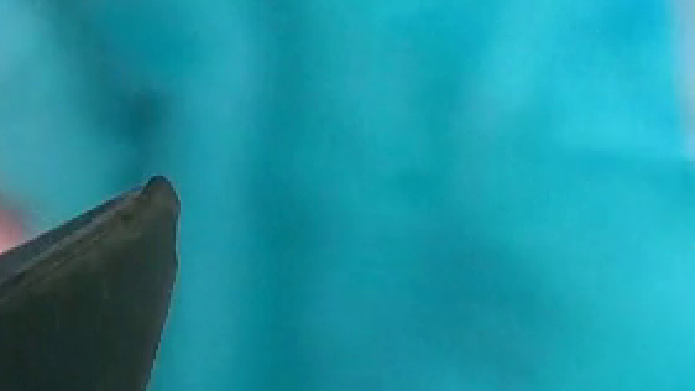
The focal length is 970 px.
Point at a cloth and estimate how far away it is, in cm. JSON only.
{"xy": [379, 28], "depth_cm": 27.5}
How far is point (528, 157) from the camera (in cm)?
28.3
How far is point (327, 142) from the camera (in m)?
0.264
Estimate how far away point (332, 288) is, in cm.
25.8
